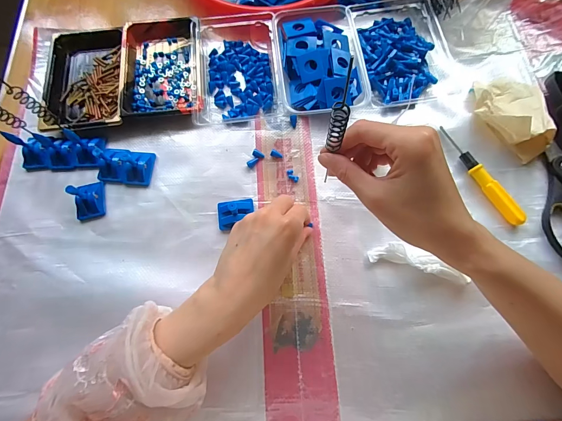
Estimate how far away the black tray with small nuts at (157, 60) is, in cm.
43.9
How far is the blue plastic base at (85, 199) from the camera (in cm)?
37.1
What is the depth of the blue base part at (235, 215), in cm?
38.1
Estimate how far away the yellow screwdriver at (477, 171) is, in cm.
38.1
